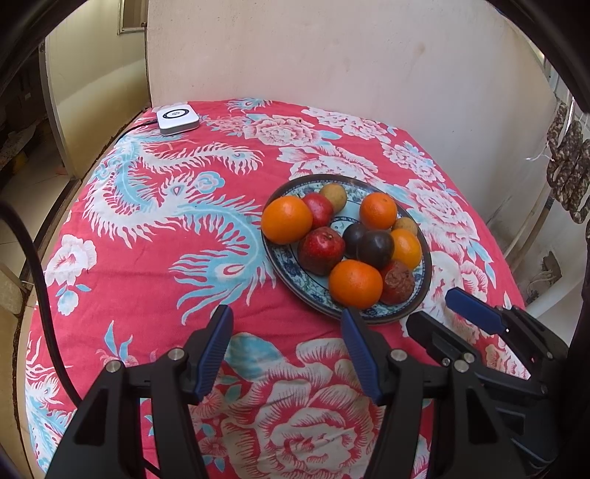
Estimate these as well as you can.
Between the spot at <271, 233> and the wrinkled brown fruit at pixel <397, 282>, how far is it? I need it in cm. 8.8cm
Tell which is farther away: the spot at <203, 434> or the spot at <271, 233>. The spot at <271, 233>
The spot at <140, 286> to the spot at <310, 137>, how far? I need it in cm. 28.3cm
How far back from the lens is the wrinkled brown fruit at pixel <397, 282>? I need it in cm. 13.3cm
